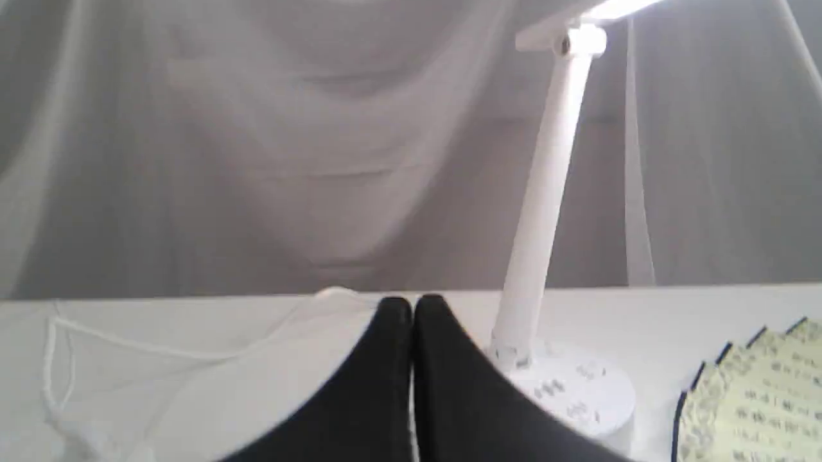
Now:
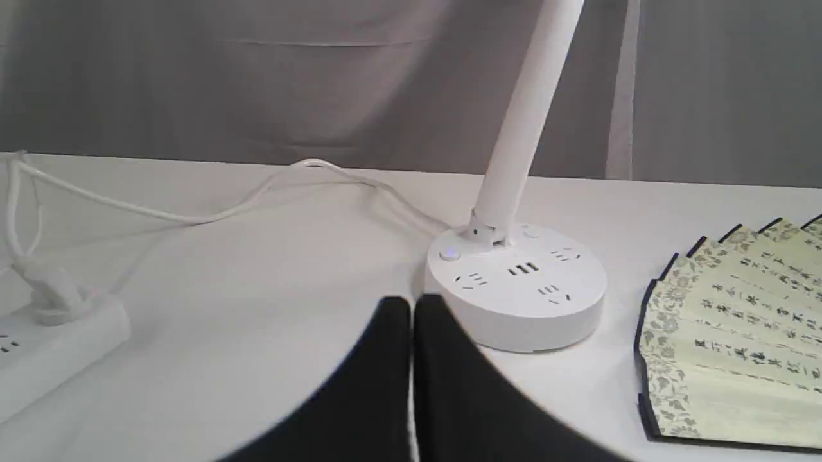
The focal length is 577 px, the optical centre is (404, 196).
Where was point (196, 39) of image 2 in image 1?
[220, 177]
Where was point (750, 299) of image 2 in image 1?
[785, 405]
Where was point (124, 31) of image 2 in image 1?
[153, 175]
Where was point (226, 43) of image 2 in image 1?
[247, 179]
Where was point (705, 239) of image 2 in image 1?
[732, 345]
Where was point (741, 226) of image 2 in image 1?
[767, 328]
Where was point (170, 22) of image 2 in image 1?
[195, 164]
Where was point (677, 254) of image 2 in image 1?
[705, 362]
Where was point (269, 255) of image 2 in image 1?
[293, 390]
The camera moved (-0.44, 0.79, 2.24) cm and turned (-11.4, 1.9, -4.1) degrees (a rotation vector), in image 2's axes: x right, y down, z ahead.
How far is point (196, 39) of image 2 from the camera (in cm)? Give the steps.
Same point in image 1: (220, 177)
Lens distortion: small
Without the rotation = (220, 177) rotated by (11.4, -1.9, 4.1) degrees = (199, 44)
Parallax in y = 44 - 39 = 5 px, too small to triangulate
Estimated depth ≈ 147.4 cm
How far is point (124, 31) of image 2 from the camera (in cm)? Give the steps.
Same point in image 1: (153, 175)
Lens distortion: small
Without the rotation = (153, 175) rotated by (11.4, -1.9, 4.1) degrees = (128, 37)
Parallax in y = 37 - 31 = 6 px, too small to triangulate
Estimated depth ≈ 147.3 cm
